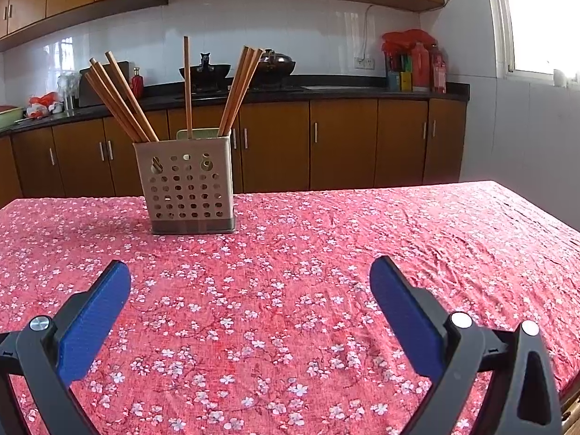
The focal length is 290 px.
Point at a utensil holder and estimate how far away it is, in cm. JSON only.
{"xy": [185, 177], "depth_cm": 39.6}
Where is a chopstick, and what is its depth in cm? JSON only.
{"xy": [143, 120], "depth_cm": 36.0}
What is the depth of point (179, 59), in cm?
193.2
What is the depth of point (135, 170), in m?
1.568
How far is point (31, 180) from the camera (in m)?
1.547
